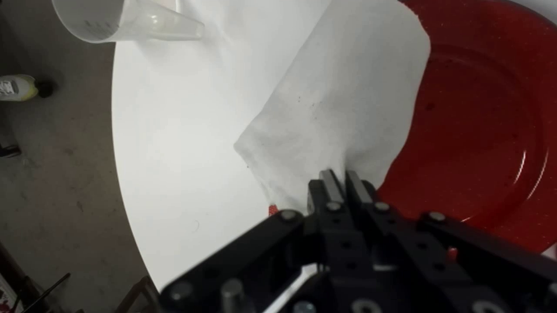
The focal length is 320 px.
distance from camera to point (182, 106): 37.1 centimetres
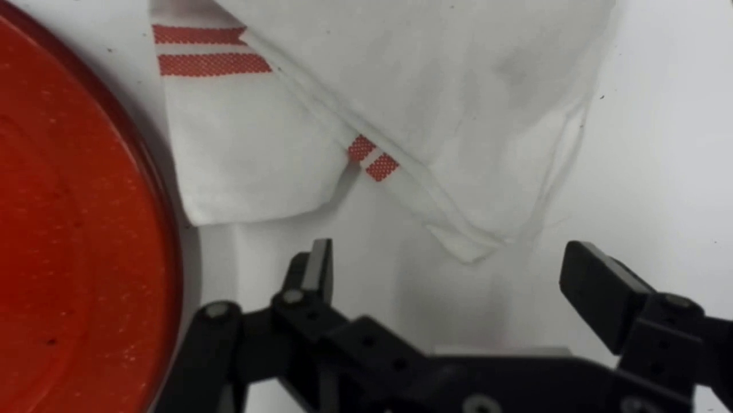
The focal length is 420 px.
distance from camera to the red plate at (75, 218): 18.2 centimetres
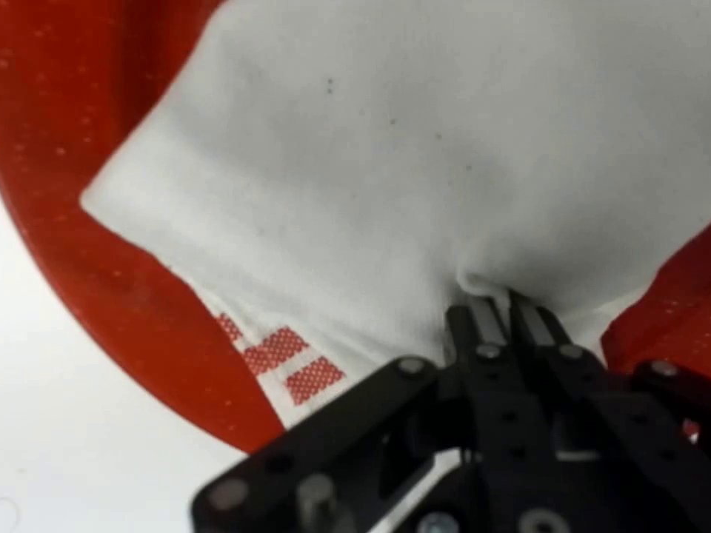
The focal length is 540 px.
distance from camera to the red plate at (32, 148): 16.6 centimetres
